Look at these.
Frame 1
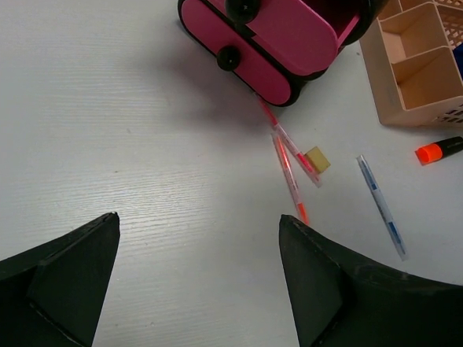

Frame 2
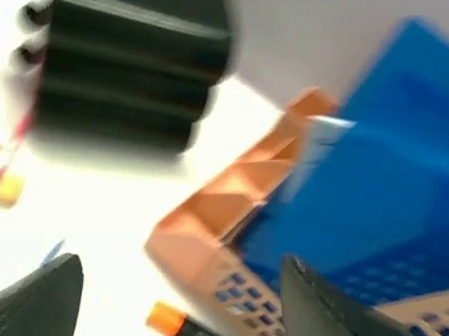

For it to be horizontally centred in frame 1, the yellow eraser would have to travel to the left.
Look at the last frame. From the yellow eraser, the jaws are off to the right as seen in the photo.
